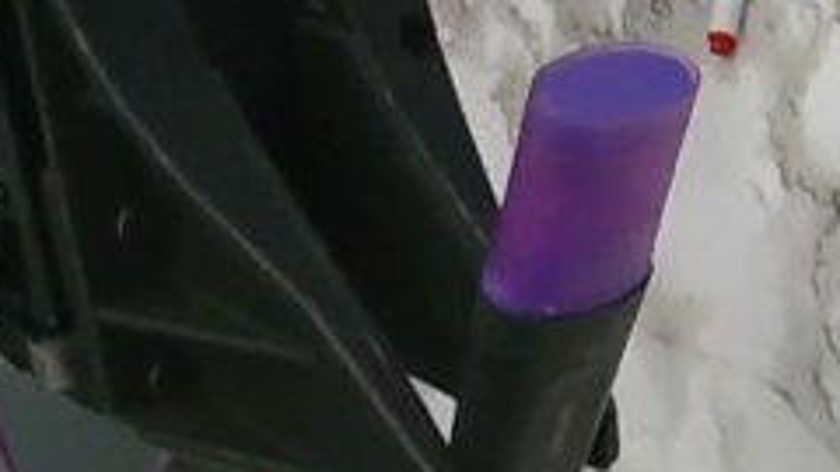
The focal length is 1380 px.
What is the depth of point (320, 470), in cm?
22.8
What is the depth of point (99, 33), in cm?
21.2
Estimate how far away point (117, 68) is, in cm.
21.3
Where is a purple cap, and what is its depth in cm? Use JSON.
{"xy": [607, 110], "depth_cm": 16.7}
